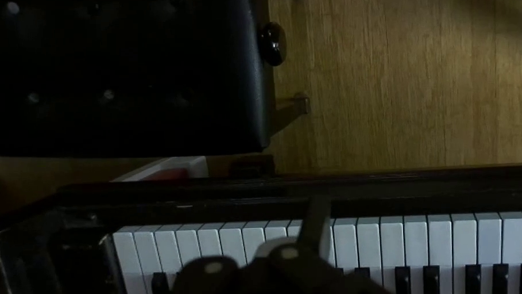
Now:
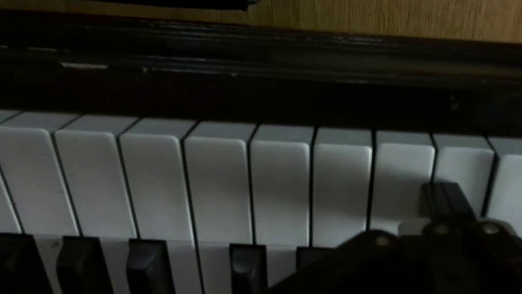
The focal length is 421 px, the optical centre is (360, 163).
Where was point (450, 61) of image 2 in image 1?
[326, 187]
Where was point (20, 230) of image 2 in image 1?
[161, 271]
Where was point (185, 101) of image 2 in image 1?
[219, 215]
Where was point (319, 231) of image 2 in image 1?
hidden
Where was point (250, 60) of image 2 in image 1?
[243, 197]
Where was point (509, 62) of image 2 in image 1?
[352, 184]
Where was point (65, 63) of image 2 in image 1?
[178, 206]
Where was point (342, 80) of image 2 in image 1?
[275, 202]
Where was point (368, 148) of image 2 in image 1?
[284, 227]
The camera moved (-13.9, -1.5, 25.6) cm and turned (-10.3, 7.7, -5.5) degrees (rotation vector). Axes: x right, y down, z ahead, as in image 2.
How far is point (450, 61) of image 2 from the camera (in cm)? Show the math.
In image 1: (326, 187)
Lens distortion: small
With the camera's turn undone = (326, 187) rotated by (10.3, -7.7, 5.5) degrees = (269, 104)
Parallax in x = 269 - 450 = -181 px
Pixels from centre = 269 - 360 = -91 px
Depth = (focal length * move right - pixels from centre * move ahead) / parallax = (421 * (-13.9) - (-91) * 25.6) / (-181) = (-5851.9 - (-2329.6)) / (-181) = -3522.3 / (-181) = 19.5 cm
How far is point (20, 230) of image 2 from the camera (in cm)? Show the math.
In image 1: (161, 271)
Lens distortion: small
With the camera's turn undone = (161, 271) rotated by (10.3, -7.7, 5.5) degrees = (87, 175)
Parallax in x = 87 - 20 = 67 px
Pixels from centre = 87 - 360 = -273 px
Depth = (focal length * move right - pixels from centre * move ahead) / parallax = (421 * (-13.9) - (-273) * 25.6) / 67 = (-5851.9 - (-6988.8)) / 67 = 1136.9 / 67 = 17.0 cm
